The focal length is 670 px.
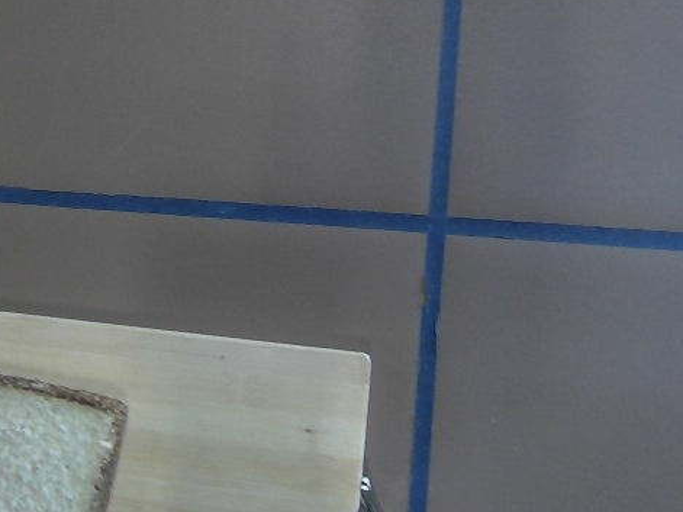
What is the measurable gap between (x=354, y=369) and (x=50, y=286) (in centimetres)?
18.7

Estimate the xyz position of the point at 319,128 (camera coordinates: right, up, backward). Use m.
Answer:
(-0.013, 0.074, -0.388)

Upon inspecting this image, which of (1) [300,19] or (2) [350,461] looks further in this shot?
(1) [300,19]

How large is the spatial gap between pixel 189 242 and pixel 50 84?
131mm

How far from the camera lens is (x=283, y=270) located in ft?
1.260

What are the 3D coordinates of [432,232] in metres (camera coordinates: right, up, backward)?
(0.051, 0.013, -0.380)

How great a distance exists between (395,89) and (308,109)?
0.051m

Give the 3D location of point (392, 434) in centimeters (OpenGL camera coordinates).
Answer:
(2.8, -9.9, -37.4)

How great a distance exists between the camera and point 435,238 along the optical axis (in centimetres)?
38.0

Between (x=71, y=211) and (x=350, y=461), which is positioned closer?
(x=350, y=461)

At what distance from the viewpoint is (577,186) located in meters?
0.376

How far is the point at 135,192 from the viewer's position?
1.288 feet

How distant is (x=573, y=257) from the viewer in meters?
0.374

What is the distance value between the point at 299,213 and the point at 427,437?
14.4 cm

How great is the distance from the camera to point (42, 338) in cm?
37.7

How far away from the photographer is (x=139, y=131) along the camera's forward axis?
15.54 inches

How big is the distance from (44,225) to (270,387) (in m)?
0.168

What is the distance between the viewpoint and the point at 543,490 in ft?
1.205

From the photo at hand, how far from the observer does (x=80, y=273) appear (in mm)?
392

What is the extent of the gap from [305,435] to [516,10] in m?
0.266
